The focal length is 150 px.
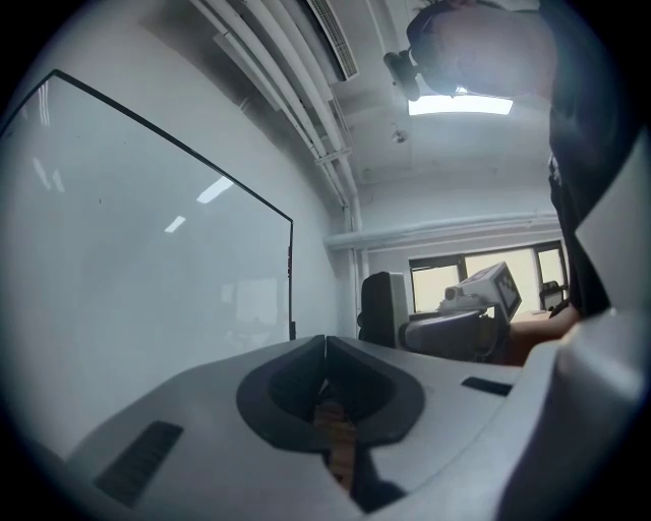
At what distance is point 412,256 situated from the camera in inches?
87.48

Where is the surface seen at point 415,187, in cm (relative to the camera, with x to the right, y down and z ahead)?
(151.2, -123.4, 223.4)

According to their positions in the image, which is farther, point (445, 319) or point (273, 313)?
point (273, 313)

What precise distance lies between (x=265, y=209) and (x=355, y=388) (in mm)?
773

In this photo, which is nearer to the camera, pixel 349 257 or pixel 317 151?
pixel 317 151

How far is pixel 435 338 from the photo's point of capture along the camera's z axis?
11.6 centimetres

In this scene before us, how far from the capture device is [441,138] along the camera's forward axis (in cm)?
161.4

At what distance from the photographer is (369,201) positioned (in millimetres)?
2420

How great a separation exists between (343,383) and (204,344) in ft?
1.734

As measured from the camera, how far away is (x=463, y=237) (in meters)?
1.962

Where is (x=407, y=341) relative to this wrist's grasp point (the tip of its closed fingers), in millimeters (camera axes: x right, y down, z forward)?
(68, 22, 13)

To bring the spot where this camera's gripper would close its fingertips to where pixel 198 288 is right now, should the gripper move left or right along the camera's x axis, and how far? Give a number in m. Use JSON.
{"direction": "left", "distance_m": 0.399}

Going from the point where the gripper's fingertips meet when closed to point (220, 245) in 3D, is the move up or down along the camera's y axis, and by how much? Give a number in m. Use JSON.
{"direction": "up", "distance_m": 0.106}

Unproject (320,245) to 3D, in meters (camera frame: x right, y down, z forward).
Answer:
(-0.068, -0.207, 2.107)

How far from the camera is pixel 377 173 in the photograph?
2464 millimetres

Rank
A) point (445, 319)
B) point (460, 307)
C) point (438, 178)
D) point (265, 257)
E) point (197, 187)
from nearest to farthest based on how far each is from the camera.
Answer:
point (445, 319)
point (460, 307)
point (197, 187)
point (265, 257)
point (438, 178)

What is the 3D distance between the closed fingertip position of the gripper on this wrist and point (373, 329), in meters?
0.057

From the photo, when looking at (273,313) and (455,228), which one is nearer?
(273,313)

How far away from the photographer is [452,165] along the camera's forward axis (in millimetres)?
2032

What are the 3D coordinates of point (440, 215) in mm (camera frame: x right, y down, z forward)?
(1785, -708, 2006)

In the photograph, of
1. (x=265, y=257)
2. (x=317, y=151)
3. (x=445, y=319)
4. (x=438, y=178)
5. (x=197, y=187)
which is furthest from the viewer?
(x=438, y=178)

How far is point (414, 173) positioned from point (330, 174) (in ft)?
5.356

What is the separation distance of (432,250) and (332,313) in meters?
1.874

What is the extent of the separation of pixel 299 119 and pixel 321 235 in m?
1.421

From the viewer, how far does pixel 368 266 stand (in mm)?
2376

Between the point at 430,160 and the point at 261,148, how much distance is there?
2646mm

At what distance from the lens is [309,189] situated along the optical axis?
1.924 metres
